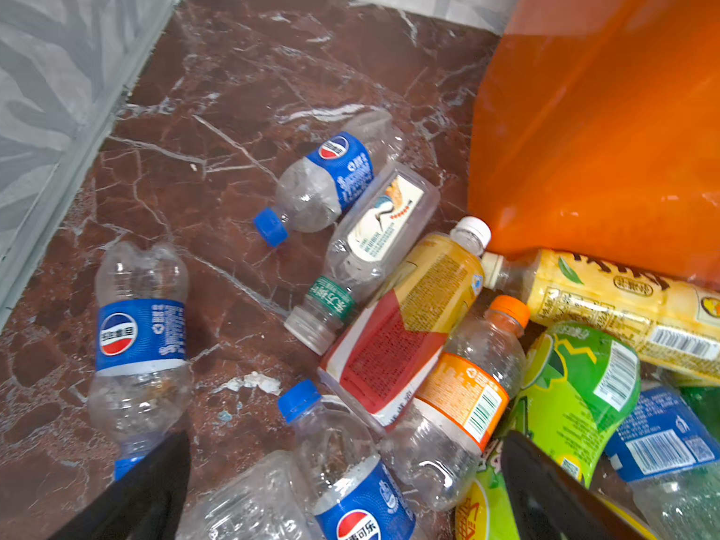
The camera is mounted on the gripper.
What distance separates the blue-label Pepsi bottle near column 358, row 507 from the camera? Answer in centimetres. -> 19.4 cm.
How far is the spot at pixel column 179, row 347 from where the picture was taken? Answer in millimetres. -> 228 mm.
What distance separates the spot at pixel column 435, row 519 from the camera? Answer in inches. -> 9.8 in.
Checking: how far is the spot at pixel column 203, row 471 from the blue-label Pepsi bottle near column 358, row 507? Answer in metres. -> 0.128 m.
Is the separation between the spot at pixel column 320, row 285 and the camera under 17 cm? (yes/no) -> No.
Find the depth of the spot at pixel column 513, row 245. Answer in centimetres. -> 29.2 cm.
